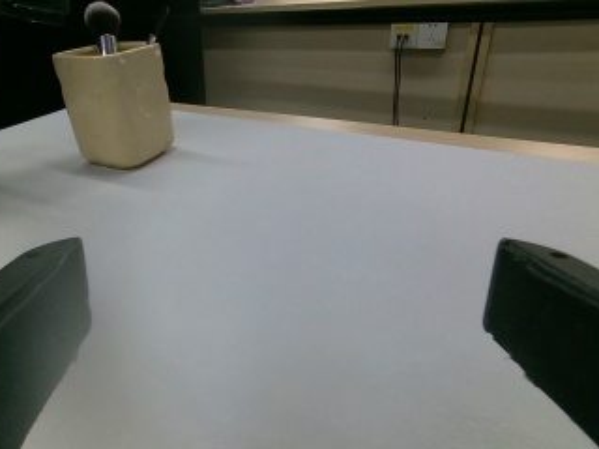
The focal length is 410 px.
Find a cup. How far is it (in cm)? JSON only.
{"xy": [115, 92], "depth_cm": 36.3}
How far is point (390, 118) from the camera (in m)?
1.472
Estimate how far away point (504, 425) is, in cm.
15.4
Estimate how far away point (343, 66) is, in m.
1.466
